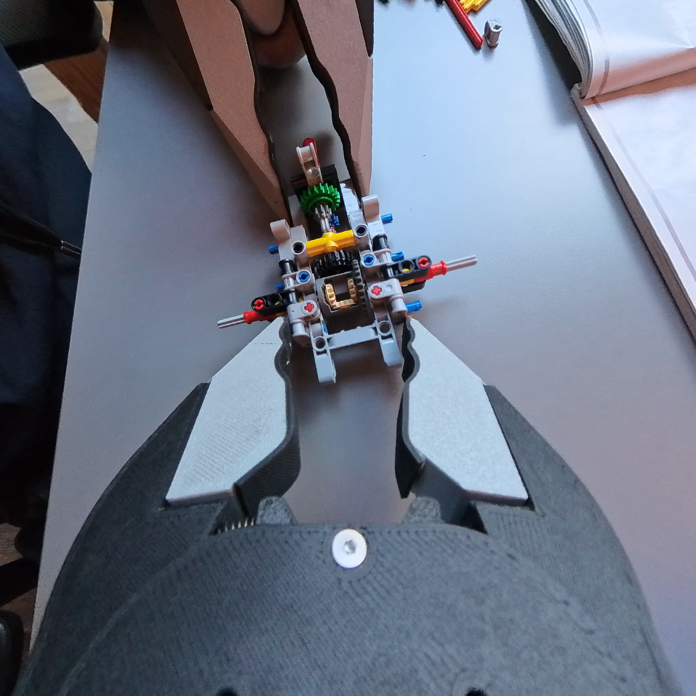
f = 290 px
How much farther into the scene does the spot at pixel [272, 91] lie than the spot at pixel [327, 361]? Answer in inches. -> Close to 2.9 inches.
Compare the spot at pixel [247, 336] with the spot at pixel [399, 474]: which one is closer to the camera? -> The spot at pixel [399, 474], by the look of it.
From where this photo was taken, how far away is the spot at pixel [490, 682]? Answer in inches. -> Looks like 1.5 inches.
